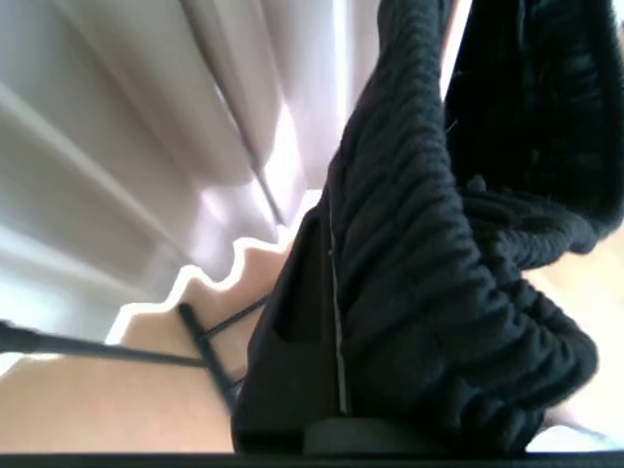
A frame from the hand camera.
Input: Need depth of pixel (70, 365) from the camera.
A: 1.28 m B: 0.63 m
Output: A
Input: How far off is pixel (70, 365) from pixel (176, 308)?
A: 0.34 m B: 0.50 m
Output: A
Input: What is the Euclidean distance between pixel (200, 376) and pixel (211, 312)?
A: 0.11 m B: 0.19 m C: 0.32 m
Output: B
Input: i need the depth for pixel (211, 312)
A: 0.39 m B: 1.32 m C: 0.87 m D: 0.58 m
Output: B
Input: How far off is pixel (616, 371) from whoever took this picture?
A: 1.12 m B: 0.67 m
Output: A
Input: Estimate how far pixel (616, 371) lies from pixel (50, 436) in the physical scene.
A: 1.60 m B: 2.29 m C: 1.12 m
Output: A
